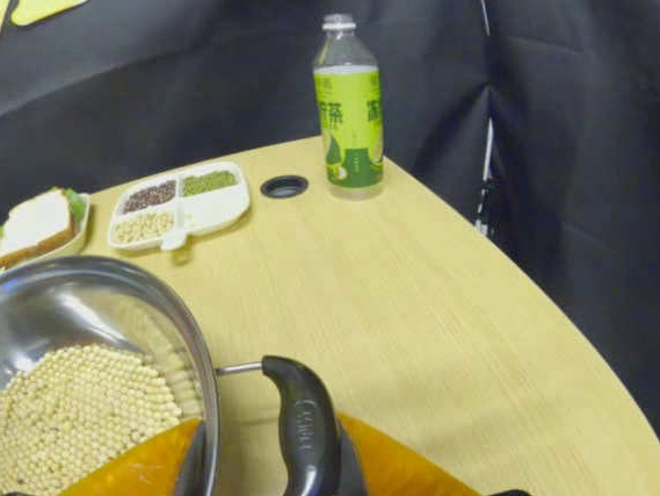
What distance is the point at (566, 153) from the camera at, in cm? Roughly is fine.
57 cm
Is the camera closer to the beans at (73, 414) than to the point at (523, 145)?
yes
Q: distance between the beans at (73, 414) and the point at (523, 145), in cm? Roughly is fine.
83 cm
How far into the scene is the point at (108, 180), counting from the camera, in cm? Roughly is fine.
59 cm
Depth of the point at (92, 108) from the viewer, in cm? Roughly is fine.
51 cm
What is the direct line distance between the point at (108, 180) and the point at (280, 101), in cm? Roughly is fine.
36 cm
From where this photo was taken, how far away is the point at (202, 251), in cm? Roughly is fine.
33 cm
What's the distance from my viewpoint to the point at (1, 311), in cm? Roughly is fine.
18 cm
